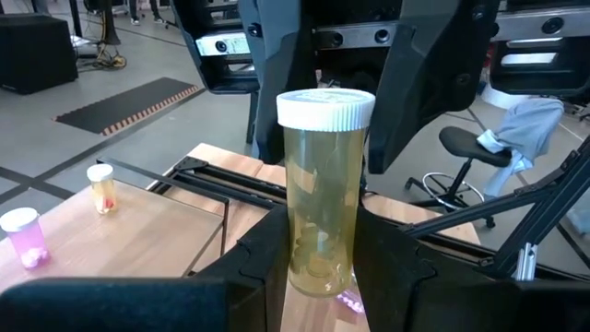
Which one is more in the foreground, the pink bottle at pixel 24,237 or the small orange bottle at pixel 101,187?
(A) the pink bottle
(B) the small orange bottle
(A)
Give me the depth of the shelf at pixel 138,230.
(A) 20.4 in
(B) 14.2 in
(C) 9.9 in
(B)
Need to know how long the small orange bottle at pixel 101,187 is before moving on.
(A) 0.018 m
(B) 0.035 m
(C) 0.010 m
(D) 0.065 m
(D)
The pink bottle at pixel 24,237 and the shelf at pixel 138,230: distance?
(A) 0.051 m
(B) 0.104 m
(B)
